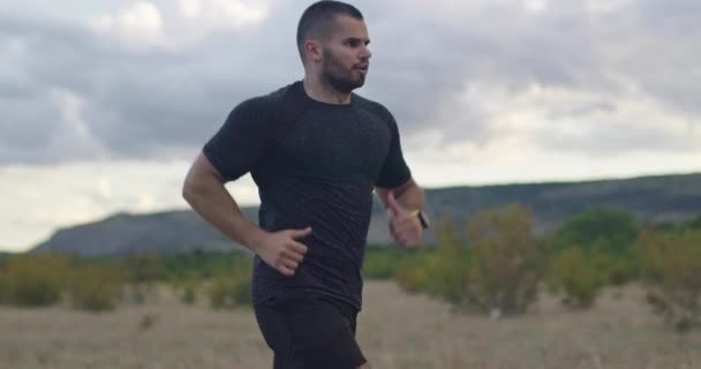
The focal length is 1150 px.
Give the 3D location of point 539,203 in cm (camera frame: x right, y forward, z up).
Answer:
(1146, 7019, -116)

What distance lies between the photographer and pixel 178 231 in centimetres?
7900

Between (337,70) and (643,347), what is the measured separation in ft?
26.8

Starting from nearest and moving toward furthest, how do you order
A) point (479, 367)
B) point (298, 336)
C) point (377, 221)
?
point (298, 336) < point (479, 367) < point (377, 221)

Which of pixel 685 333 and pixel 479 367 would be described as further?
pixel 685 333

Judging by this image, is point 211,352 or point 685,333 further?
point 685,333

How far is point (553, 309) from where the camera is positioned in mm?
18922

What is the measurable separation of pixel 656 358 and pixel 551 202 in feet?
205

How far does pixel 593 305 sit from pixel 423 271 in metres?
6.07

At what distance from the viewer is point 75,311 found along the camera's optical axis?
21438 millimetres

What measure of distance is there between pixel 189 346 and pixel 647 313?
6.97 m

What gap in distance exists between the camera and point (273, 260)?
3490mm

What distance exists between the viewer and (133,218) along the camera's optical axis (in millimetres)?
79875

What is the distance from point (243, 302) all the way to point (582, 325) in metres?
9.37

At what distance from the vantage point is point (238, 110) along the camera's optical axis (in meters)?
3.66

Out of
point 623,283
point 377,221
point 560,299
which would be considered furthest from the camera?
point 377,221

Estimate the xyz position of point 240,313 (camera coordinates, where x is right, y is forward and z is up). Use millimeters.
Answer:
(-2006, 21047, -2343)

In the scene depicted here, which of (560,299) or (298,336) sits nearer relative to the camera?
(298,336)

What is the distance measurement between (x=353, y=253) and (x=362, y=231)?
0.09 metres

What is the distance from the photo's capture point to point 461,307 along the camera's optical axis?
18.7 meters

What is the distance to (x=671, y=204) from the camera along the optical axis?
67312mm

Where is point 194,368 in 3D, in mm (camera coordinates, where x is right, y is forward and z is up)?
(-1317, 9734, -1550)

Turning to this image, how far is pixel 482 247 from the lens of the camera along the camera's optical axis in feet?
58.2
